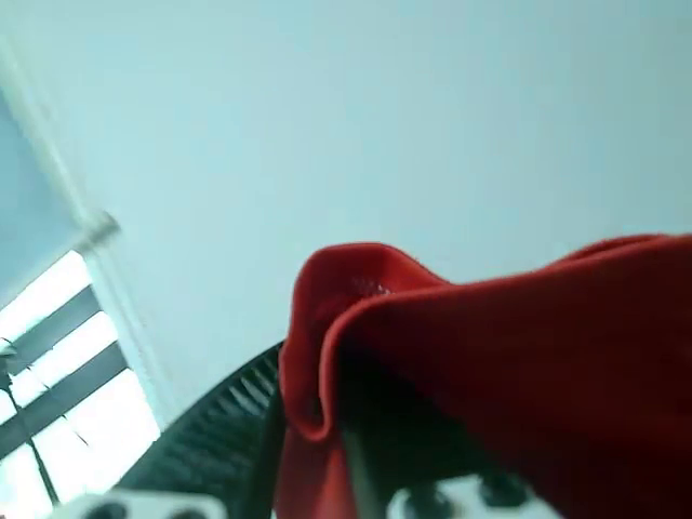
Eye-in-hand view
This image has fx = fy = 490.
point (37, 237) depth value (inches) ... 28.1
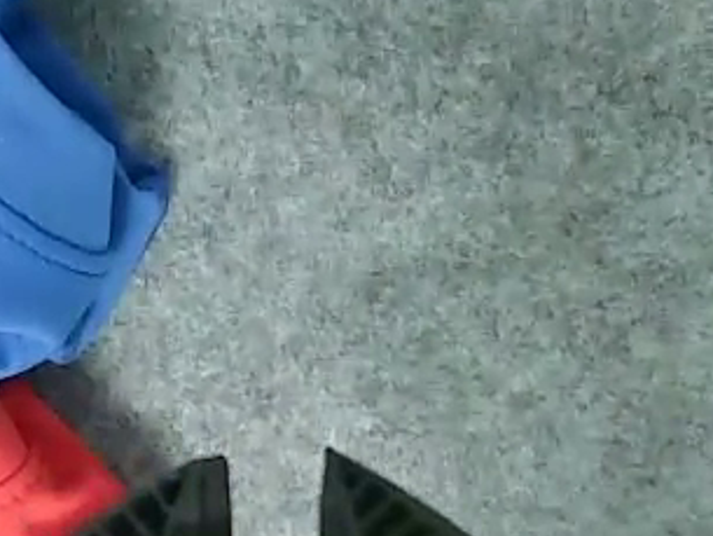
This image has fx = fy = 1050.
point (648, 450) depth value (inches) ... 9.9
